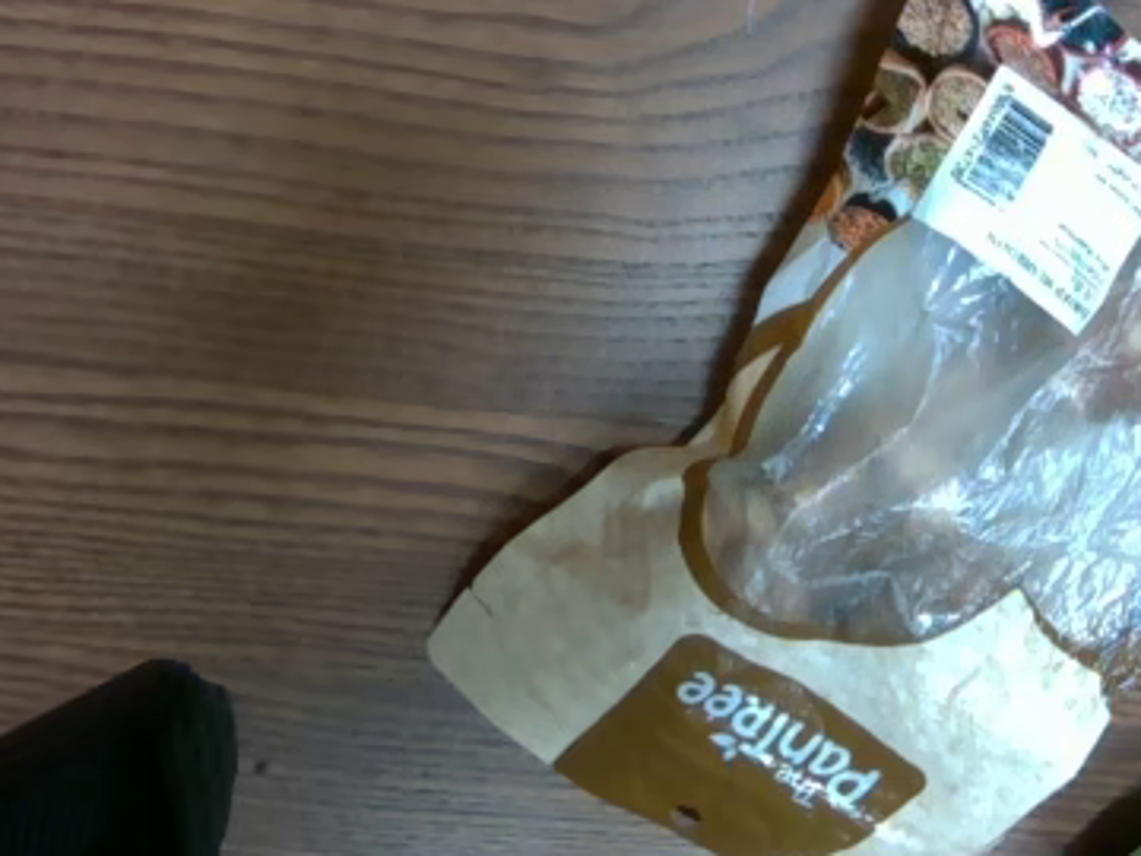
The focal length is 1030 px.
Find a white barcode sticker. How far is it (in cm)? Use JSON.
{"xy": [1041, 198], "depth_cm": 22.1}
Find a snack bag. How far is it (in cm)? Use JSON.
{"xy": [809, 635], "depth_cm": 22.4}
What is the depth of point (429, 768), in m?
0.265
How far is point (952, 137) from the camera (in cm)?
22.0
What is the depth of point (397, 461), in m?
0.258
